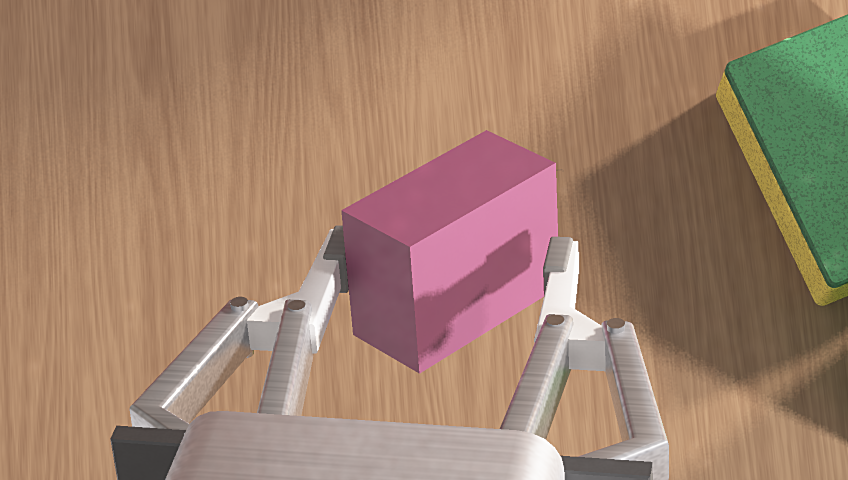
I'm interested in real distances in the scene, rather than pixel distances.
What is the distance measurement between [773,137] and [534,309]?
119 mm

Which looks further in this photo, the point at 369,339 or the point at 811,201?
the point at 811,201

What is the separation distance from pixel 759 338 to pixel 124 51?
291 millimetres

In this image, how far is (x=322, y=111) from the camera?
3.200ft

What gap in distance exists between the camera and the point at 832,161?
0.933 meters

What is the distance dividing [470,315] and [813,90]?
1.206 ft

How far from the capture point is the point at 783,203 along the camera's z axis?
3.082 ft

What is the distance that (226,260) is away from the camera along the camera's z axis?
958 millimetres

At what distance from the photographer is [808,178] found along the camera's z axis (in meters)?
0.931

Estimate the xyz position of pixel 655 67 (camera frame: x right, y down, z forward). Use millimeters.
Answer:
(97, -73, 981)

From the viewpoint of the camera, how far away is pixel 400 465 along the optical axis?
50.6 centimetres

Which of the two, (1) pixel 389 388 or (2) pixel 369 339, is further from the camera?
(1) pixel 389 388

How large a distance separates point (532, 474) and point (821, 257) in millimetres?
442

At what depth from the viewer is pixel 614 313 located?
0.952 meters

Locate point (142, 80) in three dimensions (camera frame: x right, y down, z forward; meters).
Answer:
(-0.118, -0.067, 0.979)

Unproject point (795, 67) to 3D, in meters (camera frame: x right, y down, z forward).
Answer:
(0.150, -0.070, 0.944)

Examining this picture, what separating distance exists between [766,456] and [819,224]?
0.096m

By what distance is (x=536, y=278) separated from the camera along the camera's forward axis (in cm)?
62.8

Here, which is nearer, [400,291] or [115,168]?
[400,291]

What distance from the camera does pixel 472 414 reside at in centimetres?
94.0

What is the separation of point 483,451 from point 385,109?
479 millimetres
